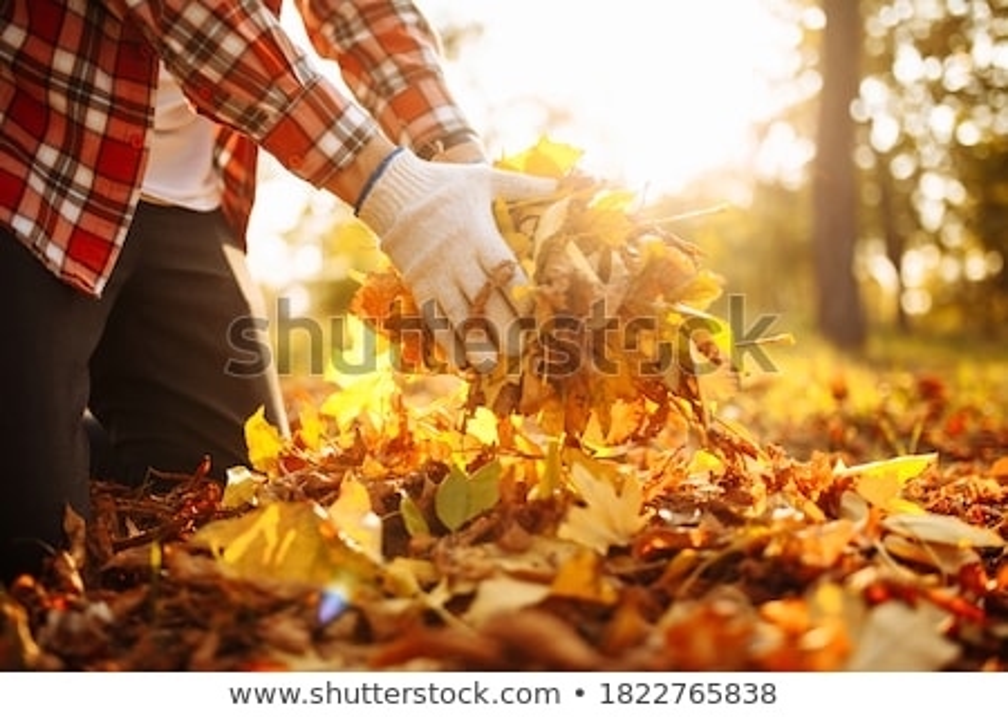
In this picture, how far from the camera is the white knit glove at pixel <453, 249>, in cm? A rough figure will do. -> Maybe 123 cm.
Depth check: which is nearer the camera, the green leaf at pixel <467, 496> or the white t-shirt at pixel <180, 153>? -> It's the green leaf.
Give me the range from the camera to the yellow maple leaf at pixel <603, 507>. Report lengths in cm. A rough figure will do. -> Close to 110 cm.
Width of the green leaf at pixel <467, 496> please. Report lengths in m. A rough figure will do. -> 0.04 m, roughly.
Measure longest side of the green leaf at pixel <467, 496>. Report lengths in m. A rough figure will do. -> close to 0.06 m
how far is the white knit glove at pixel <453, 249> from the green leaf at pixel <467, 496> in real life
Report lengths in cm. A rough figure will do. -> About 22 cm.
